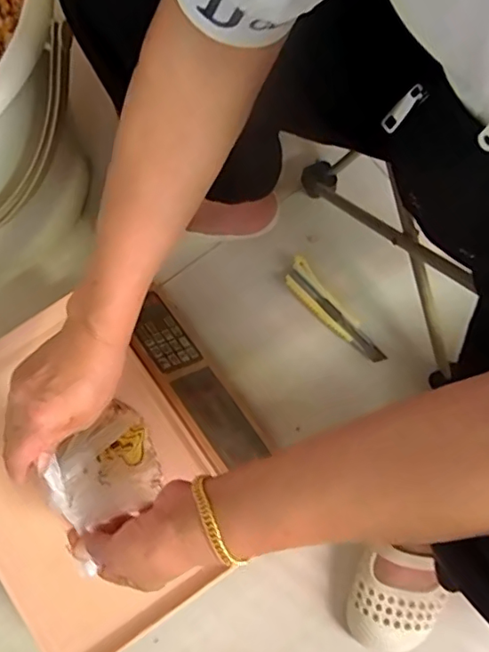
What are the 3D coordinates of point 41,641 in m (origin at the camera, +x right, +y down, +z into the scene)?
(-0.197, 0.307, 0.509)

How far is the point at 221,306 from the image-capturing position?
722 mm

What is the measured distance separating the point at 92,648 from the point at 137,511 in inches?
6.36

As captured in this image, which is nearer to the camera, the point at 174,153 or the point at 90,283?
the point at 174,153

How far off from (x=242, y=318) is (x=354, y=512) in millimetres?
446

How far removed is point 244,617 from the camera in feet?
2.040

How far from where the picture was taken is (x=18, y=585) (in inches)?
20.76

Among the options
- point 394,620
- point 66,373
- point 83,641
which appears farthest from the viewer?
point 394,620

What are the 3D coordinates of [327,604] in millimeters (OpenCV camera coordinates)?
(97, 324, 628)

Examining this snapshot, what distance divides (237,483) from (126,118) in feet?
0.793

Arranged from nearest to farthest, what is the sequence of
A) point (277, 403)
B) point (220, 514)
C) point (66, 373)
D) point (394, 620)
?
point (220, 514)
point (66, 373)
point (394, 620)
point (277, 403)

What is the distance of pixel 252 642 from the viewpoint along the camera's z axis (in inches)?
24.34

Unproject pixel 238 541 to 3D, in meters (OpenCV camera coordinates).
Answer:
(-0.004, 0.135, 0.337)

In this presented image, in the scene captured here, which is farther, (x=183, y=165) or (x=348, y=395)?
(x=348, y=395)

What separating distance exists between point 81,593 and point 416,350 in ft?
1.591

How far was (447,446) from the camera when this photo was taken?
0.928ft

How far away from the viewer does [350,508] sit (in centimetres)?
29.2

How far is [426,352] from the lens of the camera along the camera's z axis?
714 millimetres

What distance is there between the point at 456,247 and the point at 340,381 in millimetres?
273

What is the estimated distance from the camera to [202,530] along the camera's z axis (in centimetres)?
35.0

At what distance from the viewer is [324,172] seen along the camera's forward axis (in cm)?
75.8

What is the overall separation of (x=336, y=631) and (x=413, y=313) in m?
0.399
